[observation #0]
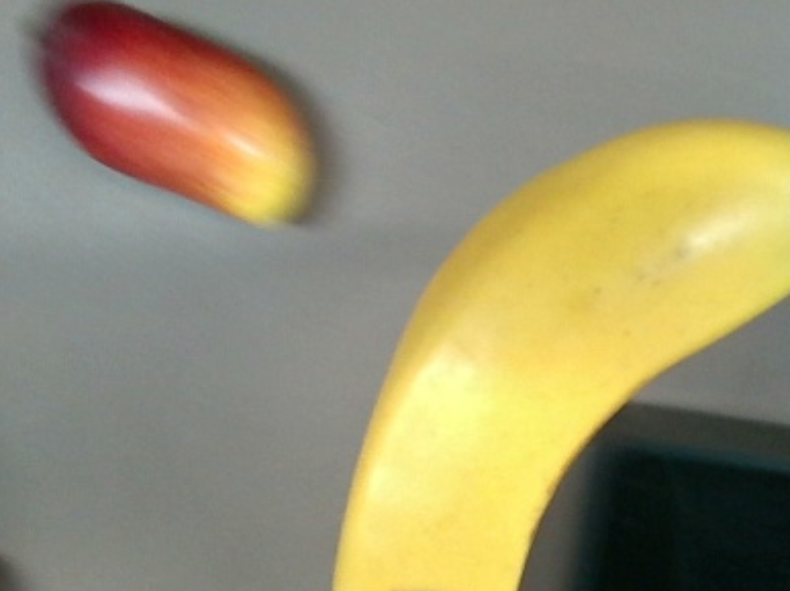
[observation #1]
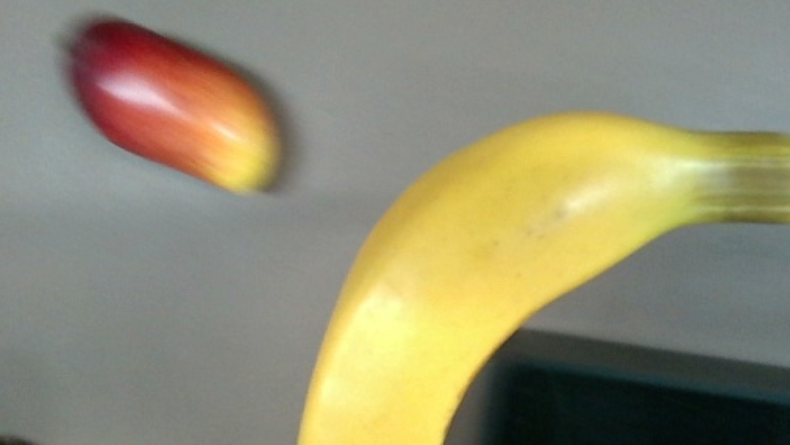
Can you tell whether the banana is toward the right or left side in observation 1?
Right

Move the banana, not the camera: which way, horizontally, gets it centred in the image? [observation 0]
Left

